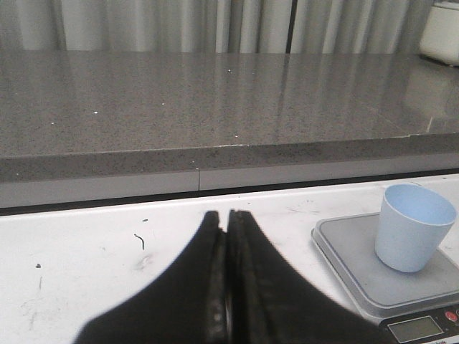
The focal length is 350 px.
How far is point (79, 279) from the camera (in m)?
0.424
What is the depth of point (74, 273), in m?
0.431
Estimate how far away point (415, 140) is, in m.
0.627
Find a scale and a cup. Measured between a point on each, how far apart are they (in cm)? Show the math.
Scale: at (413, 306), depth ≈ 38.2 cm
Cup: at (397, 245), depth ≈ 39.4 cm
Difference across the image ≈ 6.4 cm
Depth difference = 39.4 - 38.2 = 1.2 cm
Straight-line distance = sqrt(difference across the image^2 + depth difference^2) = sqrt(6.4^2 + 1.2^2) = 6.5 cm
